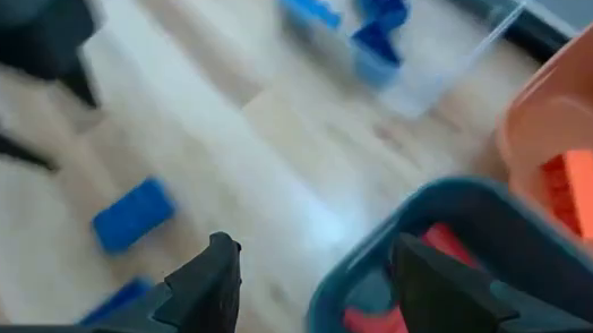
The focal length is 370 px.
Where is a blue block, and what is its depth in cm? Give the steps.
Location: (143, 208)
Edges: (99, 240), (164, 193)
Apparent size = √((164 - 99)² + (240 - 193)²) = 80 px
Actual size ≈ 6.5 cm
Depth = focal length × actual size / apparent size = 370 × 6.5 / 80 = 30.1 cm
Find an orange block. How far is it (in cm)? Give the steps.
Location: (581, 203)
Edges: (567, 151), (590, 241)
Apparent size = √((590 - 567)² + (241 - 151)²) = 93 px
Actual size ≈ 6.3 cm
Depth = focal length × actual size / apparent size = 370 × 6.3 / 93 = 25.1 cm
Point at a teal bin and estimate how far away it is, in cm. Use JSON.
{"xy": [517, 247], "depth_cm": 23.2}
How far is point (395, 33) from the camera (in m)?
0.343
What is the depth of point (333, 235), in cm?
29.6
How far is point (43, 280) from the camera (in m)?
0.313
